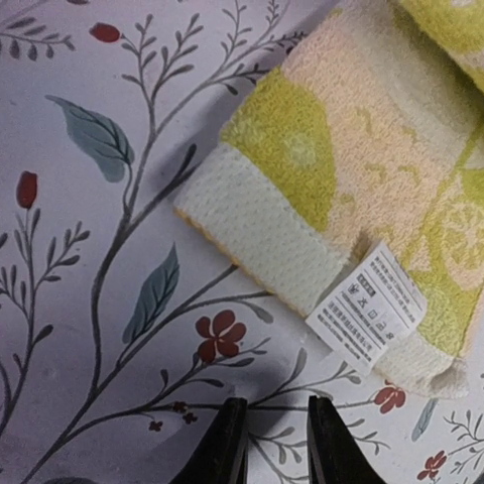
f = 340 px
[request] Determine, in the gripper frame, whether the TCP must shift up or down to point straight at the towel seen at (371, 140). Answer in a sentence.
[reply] In the gripper frame, the vertical direction toward the towel seen at (371, 140) is up.
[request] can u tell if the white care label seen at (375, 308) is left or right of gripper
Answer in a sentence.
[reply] The side of the gripper that the white care label seen at (375, 308) is on is the right.
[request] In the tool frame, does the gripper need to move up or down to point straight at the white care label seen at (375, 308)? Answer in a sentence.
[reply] In the gripper's own frame, the vertical direction toward the white care label seen at (375, 308) is up.
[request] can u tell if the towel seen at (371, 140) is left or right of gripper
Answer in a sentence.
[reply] The side of the gripper that the towel seen at (371, 140) is on is the right.
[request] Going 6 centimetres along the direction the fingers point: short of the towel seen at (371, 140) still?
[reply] Nope.
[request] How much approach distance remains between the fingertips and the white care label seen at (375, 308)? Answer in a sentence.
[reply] To be level with the white care label seen at (375, 308), the gripper must still advance 1.5 centimetres.
